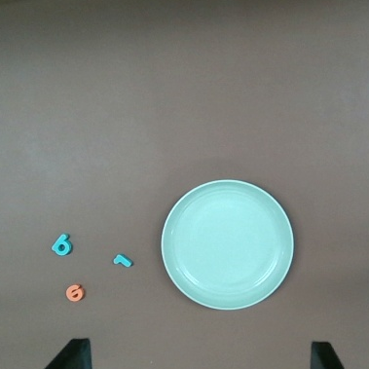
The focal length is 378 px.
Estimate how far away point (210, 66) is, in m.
0.570
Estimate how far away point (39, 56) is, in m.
0.571
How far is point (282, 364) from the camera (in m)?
0.610
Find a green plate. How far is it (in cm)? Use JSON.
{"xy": [227, 243], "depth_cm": 59.0}
